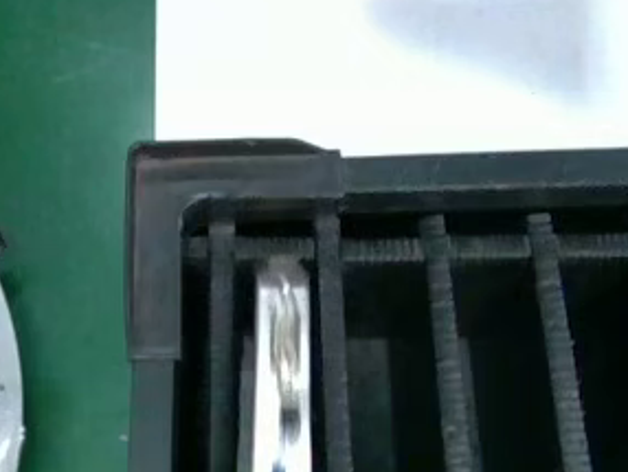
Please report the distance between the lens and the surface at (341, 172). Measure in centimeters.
31.7 centimeters from the camera.
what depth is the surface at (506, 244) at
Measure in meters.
About 0.330 meters from the camera.
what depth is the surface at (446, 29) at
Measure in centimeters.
Its depth is about 51.1 centimeters.
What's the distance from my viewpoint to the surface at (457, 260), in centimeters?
32.9 centimeters from the camera.
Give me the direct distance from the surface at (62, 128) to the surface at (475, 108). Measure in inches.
Approximately 35.4 inches.
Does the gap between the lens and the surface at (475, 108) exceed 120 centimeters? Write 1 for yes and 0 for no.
0
